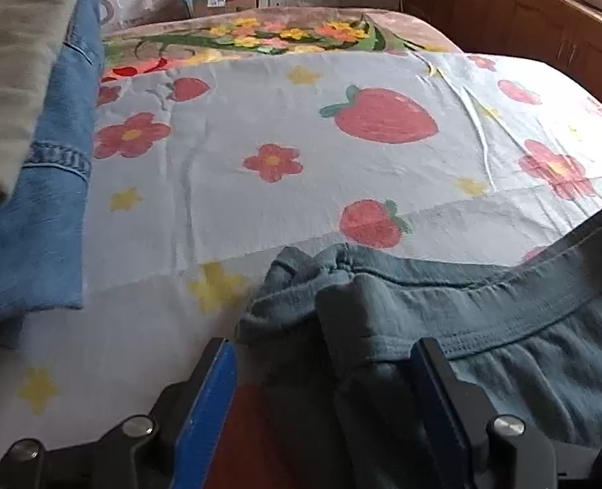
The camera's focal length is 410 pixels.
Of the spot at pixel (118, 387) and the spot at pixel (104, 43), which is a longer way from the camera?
The spot at pixel (104, 43)
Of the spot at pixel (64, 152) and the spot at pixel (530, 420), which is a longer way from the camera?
The spot at pixel (64, 152)
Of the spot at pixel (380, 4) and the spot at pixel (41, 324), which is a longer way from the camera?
The spot at pixel (380, 4)
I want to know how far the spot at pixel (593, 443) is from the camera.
Around 111 mm
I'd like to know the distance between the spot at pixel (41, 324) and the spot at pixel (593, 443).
Around 237 mm
